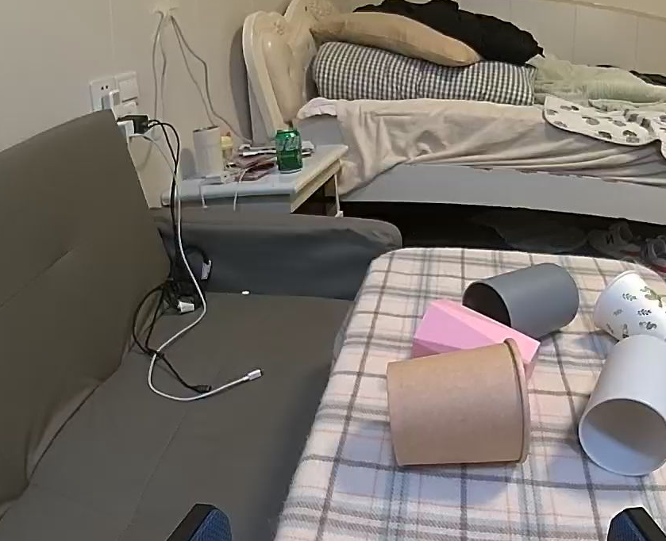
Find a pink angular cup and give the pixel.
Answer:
(472, 336)

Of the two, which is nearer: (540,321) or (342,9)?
(540,321)

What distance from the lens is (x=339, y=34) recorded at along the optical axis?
185.5 cm

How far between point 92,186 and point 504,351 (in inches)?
32.79

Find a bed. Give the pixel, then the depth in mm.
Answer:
(556, 150), 1458 mm

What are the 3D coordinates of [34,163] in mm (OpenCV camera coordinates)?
(-521, -212, 724)

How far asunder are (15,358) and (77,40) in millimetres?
695

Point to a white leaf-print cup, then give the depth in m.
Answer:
(640, 308), 0.389 m

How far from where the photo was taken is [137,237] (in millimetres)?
959

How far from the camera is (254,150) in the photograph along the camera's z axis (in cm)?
142.7

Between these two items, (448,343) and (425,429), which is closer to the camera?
(425,429)

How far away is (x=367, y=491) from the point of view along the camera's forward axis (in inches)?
12.10

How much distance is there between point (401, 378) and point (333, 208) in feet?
4.453

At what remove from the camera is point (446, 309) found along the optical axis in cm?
39.3

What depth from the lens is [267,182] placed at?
1.219 m

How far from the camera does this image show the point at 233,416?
2.257 feet

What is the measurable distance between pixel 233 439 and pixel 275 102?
130.8 cm

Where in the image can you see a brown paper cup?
(458, 416)

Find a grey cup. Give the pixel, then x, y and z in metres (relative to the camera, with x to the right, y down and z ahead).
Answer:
(521, 298), at (0.166, 0.022, 0.410)

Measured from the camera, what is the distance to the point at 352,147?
1637 mm

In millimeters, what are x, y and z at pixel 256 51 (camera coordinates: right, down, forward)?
(-280, -752, 1544)

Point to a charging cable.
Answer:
(165, 345)

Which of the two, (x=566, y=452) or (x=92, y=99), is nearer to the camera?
(x=566, y=452)
